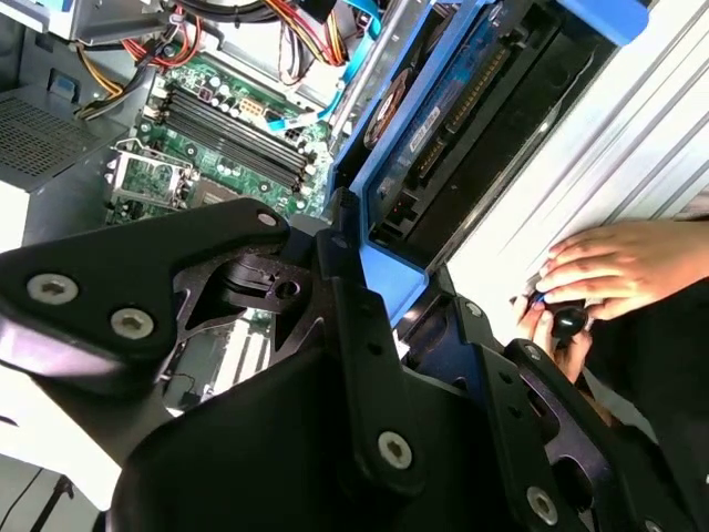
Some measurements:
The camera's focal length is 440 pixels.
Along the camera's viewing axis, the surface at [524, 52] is 4 in out.
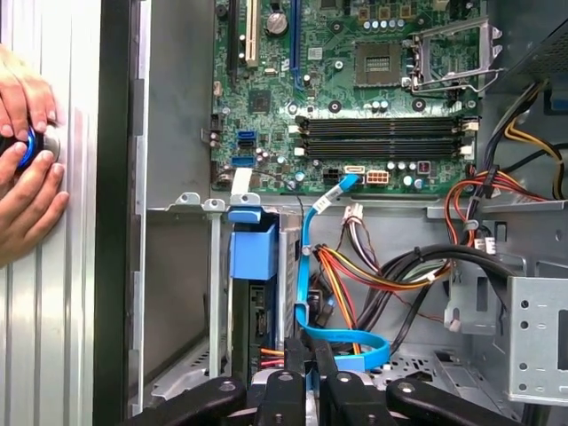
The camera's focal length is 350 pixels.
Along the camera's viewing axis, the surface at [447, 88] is 12 in out.
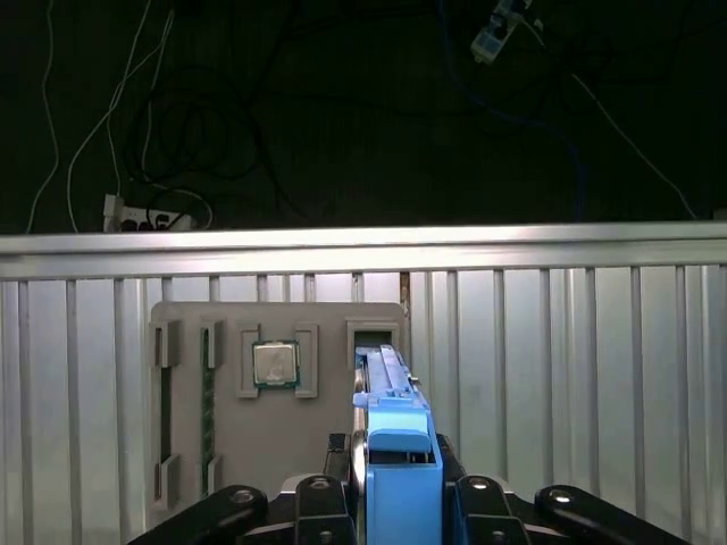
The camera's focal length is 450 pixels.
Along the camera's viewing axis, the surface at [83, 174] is 47 in out.
